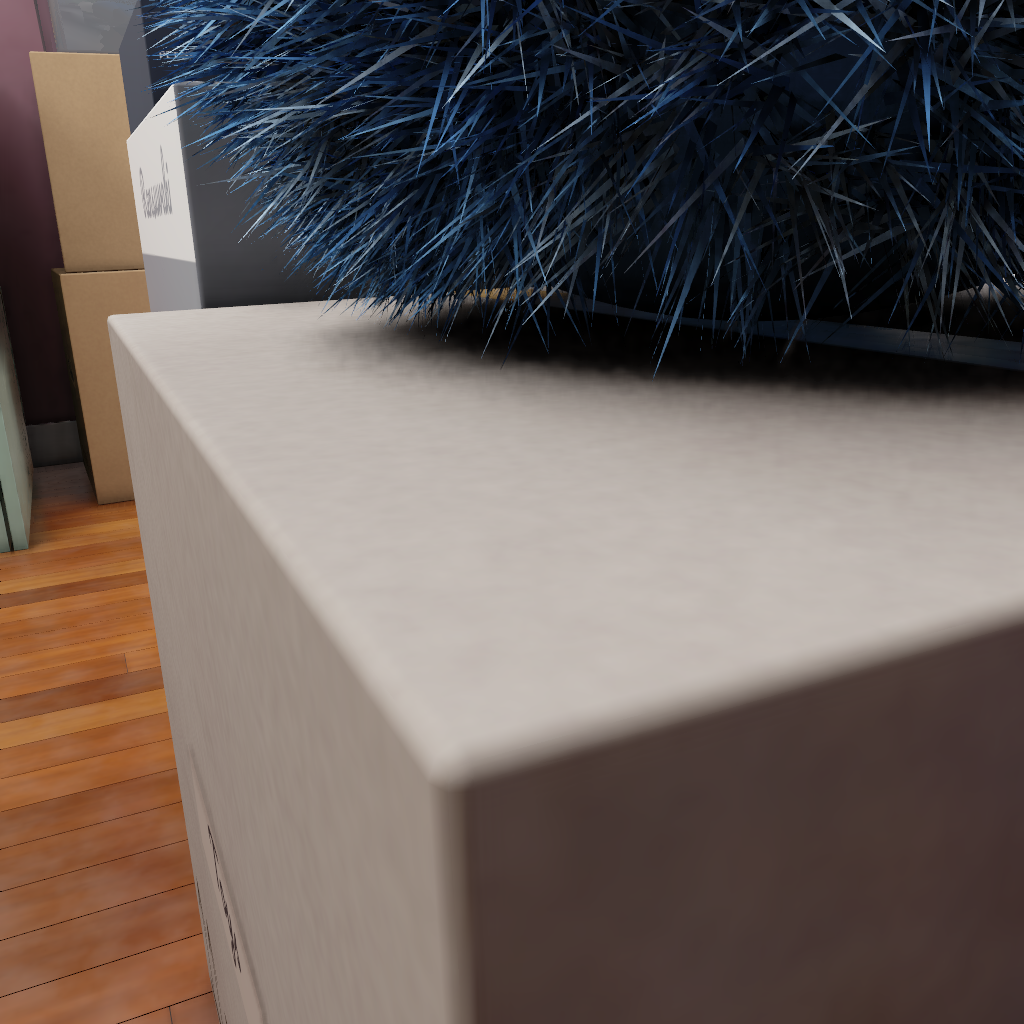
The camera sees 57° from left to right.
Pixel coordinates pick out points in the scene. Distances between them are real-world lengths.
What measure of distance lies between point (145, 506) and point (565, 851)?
38.1 centimetres

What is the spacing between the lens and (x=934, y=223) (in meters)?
0.204

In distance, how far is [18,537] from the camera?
1455 mm

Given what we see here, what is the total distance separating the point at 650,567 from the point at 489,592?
0.020 metres

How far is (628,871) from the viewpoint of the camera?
83 mm

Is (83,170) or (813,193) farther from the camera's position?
(83,170)

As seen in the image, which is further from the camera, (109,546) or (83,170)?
(83,170)

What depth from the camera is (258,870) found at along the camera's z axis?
0.210m

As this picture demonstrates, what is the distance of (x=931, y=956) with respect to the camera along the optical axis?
0.106 m

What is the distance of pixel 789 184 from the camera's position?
21.2 cm

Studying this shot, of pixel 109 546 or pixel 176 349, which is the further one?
pixel 109 546

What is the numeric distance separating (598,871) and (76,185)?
5.741ft

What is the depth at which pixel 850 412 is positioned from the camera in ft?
0.629

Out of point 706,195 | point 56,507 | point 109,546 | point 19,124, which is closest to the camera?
point 706,195

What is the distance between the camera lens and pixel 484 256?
0.783 feet

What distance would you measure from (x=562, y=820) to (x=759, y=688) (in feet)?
0.070

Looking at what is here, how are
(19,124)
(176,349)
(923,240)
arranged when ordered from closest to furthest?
(923,240) → (176,349) → (19,124)

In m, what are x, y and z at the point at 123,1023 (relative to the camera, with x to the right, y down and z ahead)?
(-0.237, 0.312, 0.579)

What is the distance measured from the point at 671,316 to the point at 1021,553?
0.282 meters

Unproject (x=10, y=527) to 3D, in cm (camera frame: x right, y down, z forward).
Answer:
(-76.4, 2.4, 144.8)

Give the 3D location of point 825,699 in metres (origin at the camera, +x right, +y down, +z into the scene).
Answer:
(0.029, 0.017, 0.088)

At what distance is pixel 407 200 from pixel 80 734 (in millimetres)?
821

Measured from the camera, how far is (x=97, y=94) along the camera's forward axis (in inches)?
60.93
